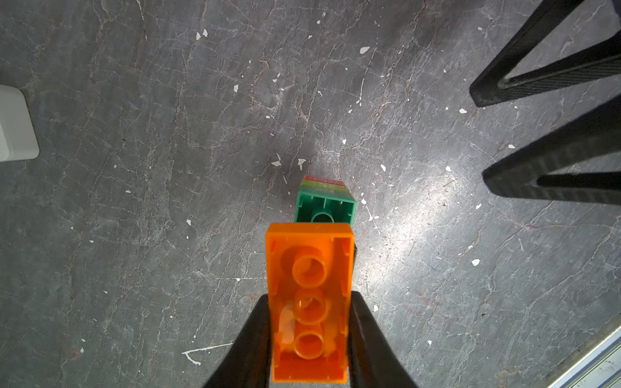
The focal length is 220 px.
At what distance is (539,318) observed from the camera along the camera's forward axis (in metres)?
0.231

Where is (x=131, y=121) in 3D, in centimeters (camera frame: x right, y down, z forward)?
(-17.7, -6.0, 21.5)

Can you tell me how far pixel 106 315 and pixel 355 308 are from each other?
0.324 metres

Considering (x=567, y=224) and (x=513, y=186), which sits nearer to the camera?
(x=513, y=186)

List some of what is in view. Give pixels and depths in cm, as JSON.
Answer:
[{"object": "orange brick", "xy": [311, 259], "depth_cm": 8.2}]

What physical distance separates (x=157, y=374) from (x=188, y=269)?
0.141 meters

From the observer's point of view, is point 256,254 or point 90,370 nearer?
point 256,254

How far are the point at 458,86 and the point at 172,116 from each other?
0.271m

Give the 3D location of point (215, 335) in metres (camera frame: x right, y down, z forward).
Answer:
(-0.109, 0.162, 0.251)

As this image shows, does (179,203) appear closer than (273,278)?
No

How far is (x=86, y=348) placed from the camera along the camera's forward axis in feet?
0.862

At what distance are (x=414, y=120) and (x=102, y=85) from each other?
30.3 centimetres

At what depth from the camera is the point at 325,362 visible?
0.089m

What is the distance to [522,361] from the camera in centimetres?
24.0

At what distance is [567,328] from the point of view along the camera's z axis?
0.759 feet

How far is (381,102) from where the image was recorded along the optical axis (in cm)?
20.3

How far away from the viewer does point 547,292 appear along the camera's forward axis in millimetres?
226

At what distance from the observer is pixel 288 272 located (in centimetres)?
8.2
